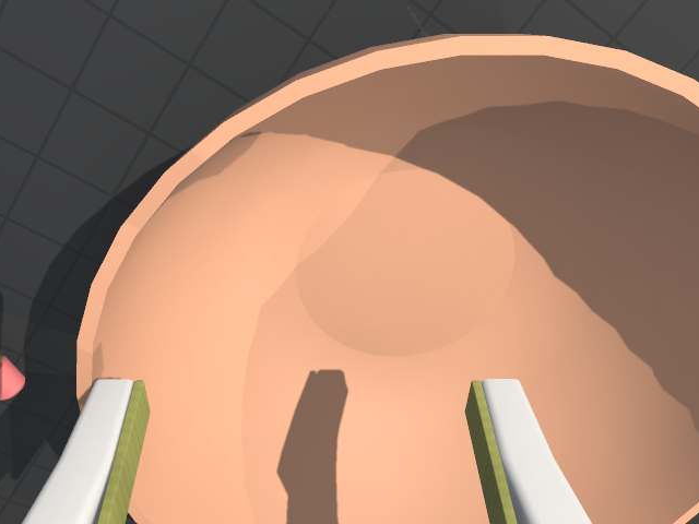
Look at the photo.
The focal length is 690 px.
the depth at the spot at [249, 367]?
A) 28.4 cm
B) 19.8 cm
B)

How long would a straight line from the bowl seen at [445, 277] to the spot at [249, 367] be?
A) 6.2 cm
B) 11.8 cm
A)

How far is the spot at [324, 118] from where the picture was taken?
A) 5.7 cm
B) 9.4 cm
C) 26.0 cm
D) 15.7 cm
D)

